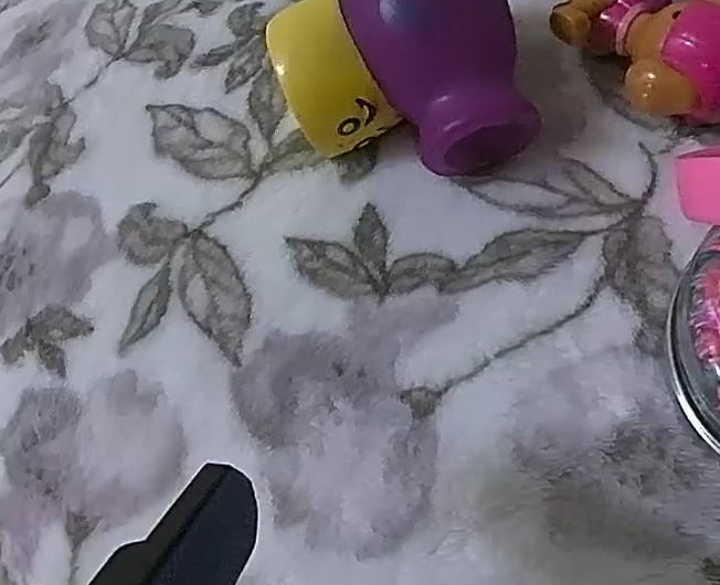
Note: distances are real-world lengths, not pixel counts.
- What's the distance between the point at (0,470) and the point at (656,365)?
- 18.9 cm.
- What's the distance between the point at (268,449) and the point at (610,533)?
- 8.4 cm.
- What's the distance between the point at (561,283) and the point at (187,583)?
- 11.9 cm.
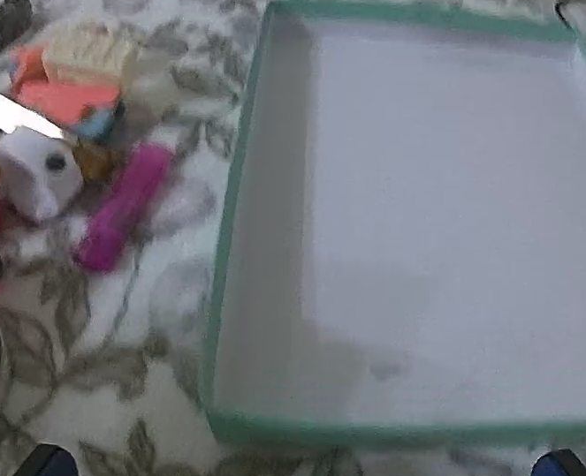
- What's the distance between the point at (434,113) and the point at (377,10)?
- 9.7 cm.
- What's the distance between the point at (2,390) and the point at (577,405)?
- 22.3 cm.
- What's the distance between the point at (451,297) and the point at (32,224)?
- 20.1 cm.
